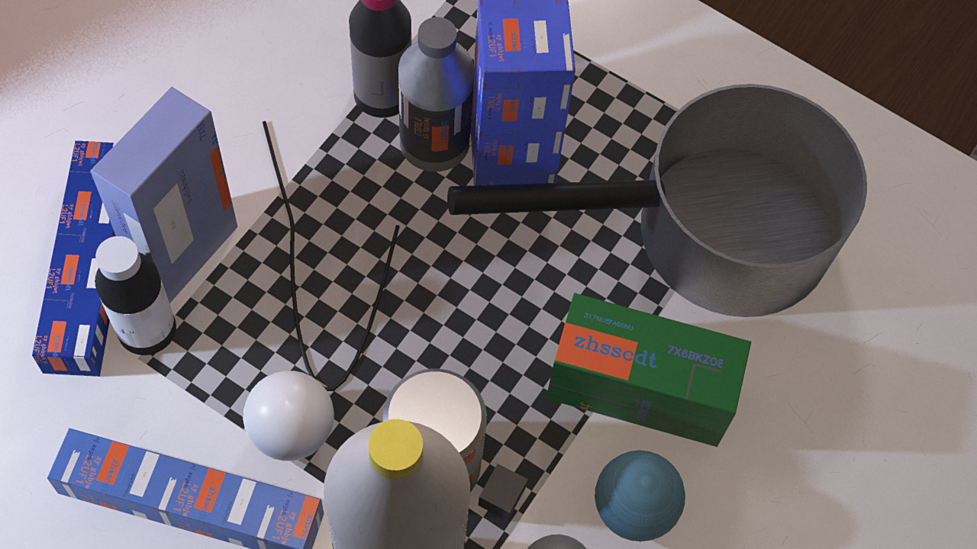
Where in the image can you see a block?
(502,492)

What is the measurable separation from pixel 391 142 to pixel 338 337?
191 millimetres

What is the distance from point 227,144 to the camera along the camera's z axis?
1.226m

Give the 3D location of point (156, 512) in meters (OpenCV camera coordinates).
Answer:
(-0.245, 0.176, 1.048)

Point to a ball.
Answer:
(288, 415)

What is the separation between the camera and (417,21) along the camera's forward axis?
50.96 inches

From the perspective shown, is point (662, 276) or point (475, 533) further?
point (662, 276)

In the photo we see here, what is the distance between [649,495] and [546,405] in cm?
13.4

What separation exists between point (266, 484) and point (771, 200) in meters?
0.494

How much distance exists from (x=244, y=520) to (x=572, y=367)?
267 mm

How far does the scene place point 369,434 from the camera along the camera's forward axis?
840 millimetres

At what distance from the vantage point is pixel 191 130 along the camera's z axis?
102.4cm

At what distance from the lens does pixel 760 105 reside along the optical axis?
118.5 cm

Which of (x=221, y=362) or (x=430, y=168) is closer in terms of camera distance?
(x=221, y=362)

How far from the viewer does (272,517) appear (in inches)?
40.96

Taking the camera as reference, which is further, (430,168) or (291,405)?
(430,168)

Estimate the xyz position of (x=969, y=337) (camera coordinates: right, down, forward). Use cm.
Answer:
(39.9, 5.2, 117.6)

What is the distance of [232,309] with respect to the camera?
1.156 m

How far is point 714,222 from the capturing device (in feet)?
3.966
